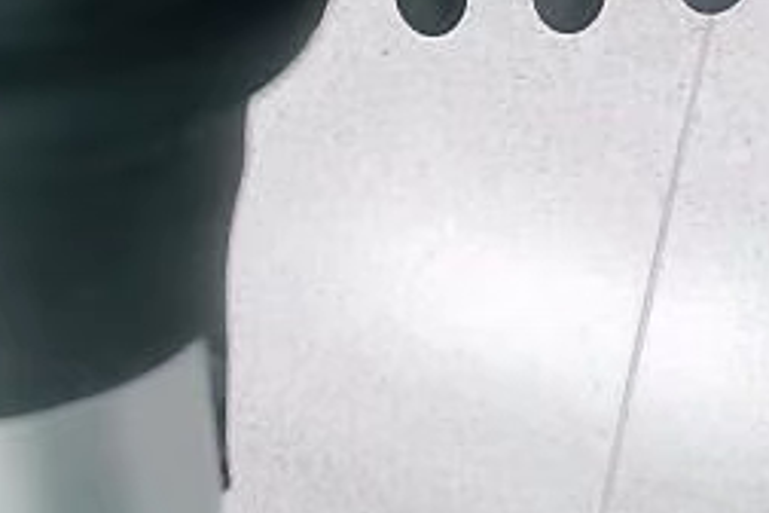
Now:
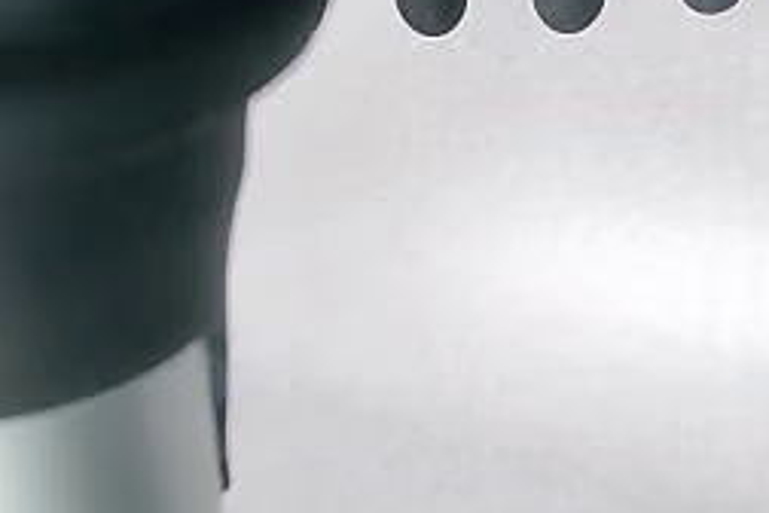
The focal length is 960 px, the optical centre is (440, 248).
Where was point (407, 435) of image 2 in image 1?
hidden
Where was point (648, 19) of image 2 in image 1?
[527, 40]
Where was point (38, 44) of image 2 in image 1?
on the gripper
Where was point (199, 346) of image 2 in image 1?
on the gripper
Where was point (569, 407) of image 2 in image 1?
[379, 423]
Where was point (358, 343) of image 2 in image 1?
hidden
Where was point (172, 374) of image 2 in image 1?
on the gripper
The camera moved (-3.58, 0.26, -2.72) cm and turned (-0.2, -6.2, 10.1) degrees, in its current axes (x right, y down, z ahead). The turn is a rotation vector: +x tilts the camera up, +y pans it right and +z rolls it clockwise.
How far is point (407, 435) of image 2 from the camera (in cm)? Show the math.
Same point in image 1: hidden, so can't triangulate
Depth ≈ 67.8 cm
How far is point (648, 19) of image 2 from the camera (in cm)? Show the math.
Same point in image 1: (527, 40)
Lens distortion: small
Without the rotation = (527, 40) rotated by (0.2, 6.2, -10.1) degrees = (594, 12)
Disparity in x = 594 - 648 = -54 px
Pixels from centre = 594 - 440 = 154 px
Depth = (focal length × move right - pixels from centre × move ahead) / disparity = (960 × (-3.58) - 154 × (-2.72)) / (-54) = (-3436.8 - (-418.88)) / (-54) = -3017.92 / (-54) = 55.9 cm
